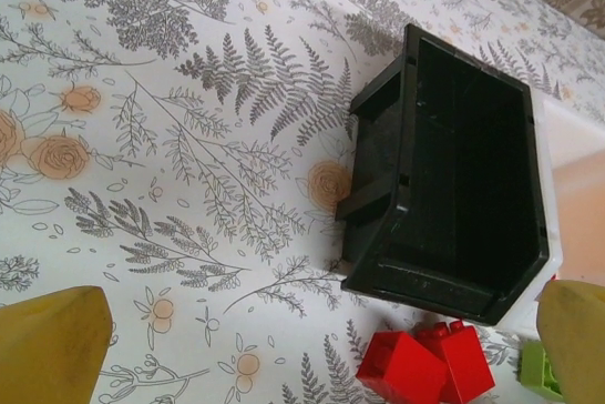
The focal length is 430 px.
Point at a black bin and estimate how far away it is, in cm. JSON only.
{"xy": [445, 238], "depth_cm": 34.1}
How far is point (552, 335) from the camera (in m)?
0.089
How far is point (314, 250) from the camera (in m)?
0.291
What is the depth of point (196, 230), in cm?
26.3
